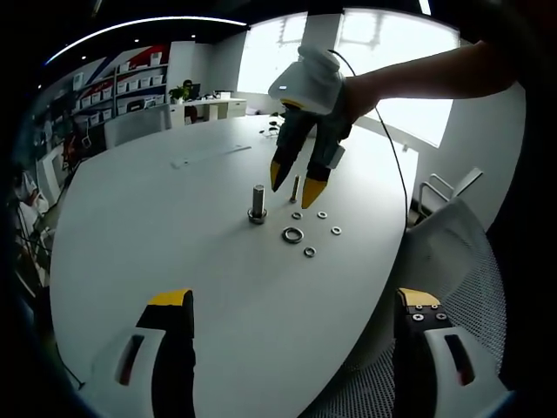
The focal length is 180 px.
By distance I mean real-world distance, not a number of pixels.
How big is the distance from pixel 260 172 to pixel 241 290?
1.108ft

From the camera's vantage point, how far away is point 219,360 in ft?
0.45

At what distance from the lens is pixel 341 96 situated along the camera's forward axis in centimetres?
17.6

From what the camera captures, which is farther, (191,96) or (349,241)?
(191,96)

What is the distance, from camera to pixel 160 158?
49.2 cm

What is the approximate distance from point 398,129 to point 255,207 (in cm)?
234.2

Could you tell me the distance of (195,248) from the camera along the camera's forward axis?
252mm

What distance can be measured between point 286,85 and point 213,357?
29.1 cm

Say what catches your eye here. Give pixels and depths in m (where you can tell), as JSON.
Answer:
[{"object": "large bolt", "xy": [258, 205], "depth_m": 0.304}, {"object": "thin small bolt", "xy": [295, 190], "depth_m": 0.376}, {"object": "mesh chair", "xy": [462, 260]}]

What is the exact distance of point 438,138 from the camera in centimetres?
155.0

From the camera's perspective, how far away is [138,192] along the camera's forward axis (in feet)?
1.09

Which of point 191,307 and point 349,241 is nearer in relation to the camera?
point 191,307

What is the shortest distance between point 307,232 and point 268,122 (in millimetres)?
1045

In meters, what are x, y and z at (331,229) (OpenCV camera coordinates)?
(0.078, 0.030, 0.336)

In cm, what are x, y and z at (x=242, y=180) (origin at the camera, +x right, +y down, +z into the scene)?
(-11.4, -7.9, 43.3)

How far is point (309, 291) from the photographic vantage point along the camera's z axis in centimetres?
22.9

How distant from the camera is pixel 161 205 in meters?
0.32

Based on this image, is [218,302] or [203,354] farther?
[218,302]
